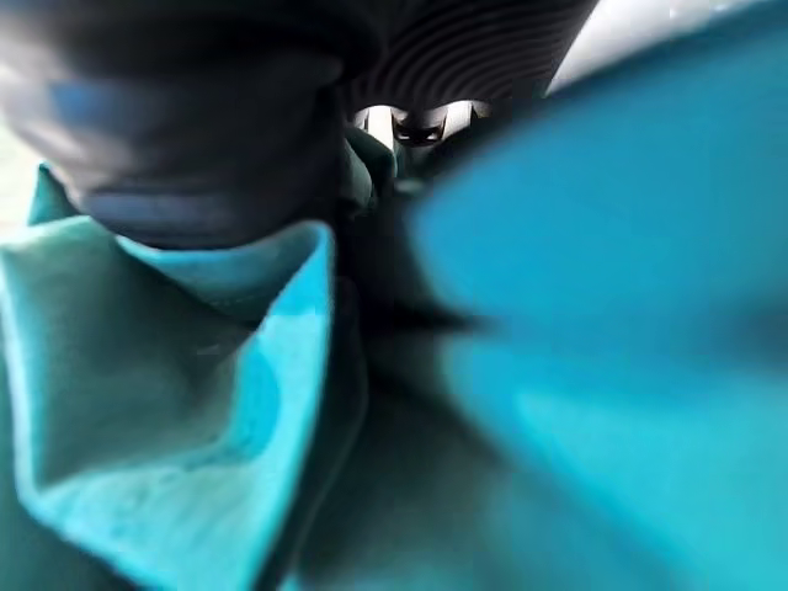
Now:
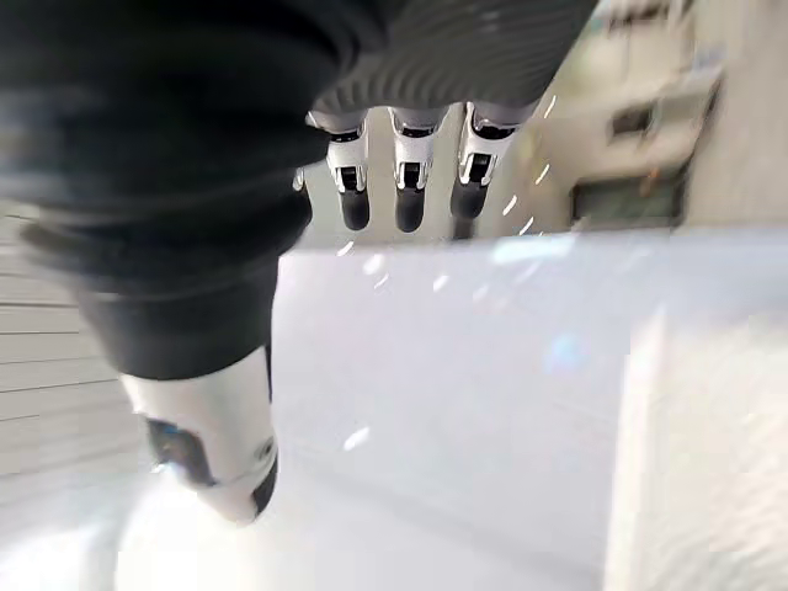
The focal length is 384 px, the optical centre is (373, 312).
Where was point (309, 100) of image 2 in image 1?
on the gripper
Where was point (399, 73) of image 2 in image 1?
on the gripper
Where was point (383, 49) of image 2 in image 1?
on the gripper
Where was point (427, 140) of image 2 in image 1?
moved
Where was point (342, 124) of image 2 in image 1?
moved
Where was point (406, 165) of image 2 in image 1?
moved
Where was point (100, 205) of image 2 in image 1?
on the gripper
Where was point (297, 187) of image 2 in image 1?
on the gripper
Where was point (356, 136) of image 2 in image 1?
moved
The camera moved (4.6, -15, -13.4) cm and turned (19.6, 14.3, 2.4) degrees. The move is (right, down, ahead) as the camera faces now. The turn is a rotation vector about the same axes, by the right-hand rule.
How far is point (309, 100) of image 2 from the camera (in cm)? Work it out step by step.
Match in image 1: it moves with the camera, so can't triangulate
Depth by eye ≈ 6.9 cm
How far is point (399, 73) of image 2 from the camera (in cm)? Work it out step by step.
Match in image 1: it moves with the camera, so can't triangulate
Depth by eye ≈ 9.3 cm
